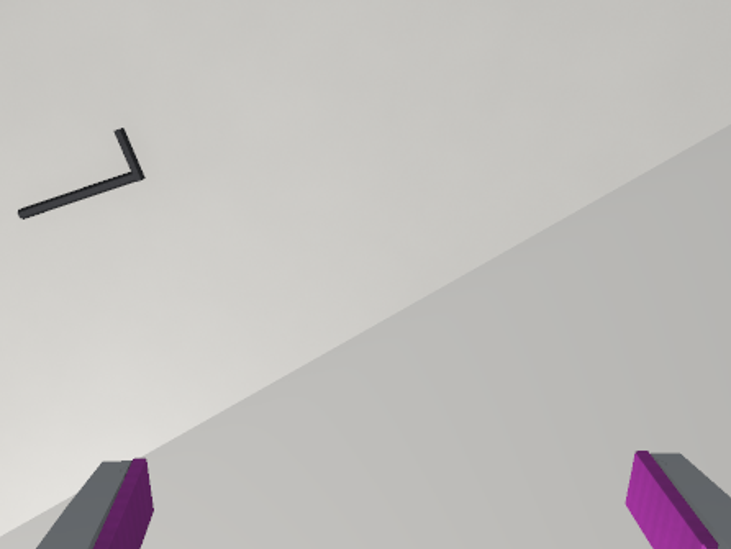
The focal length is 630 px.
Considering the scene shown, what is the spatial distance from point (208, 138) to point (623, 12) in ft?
0.448

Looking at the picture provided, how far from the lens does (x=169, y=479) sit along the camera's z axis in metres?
0.259

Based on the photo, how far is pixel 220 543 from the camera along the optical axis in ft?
0.885

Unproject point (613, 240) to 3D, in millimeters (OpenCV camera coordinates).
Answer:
(86, -12, 222)

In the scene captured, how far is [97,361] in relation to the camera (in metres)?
0.238

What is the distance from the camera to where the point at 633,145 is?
0.209 m

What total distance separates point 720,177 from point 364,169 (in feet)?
0.387

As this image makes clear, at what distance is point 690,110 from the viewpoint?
0.206m

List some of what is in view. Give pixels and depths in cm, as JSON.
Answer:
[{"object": "hex key", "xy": [94, 187], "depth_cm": 21.2}]

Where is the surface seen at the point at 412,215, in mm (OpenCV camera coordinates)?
(16, -20, 218)

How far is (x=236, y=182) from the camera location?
214mm

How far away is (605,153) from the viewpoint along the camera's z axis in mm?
210

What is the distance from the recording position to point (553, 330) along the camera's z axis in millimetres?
234
